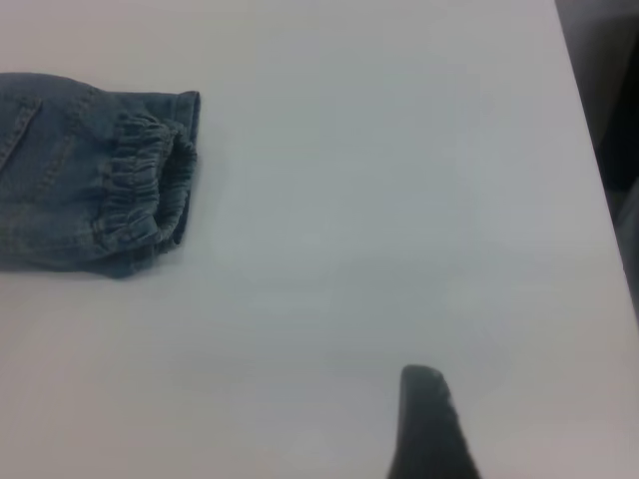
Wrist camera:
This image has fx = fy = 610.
Q1. How far back from the lens is the spot at pixel (366,248)?
A) 85 centimetres
B) 47 centimetres
A1. B

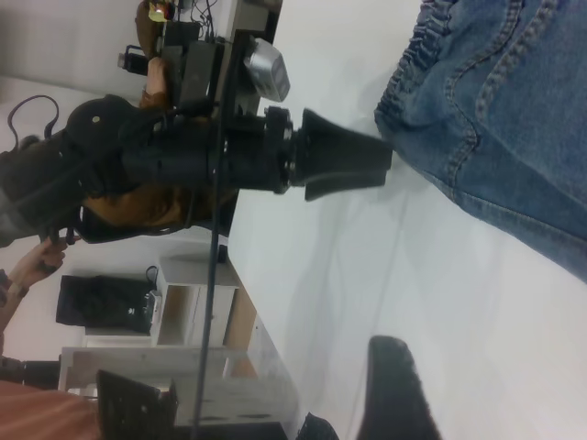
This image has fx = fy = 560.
Q2. How far back from the lens is the spot at pixel (165,156)?
A) 40 centimetres
B) 67 centimetres
A2. A

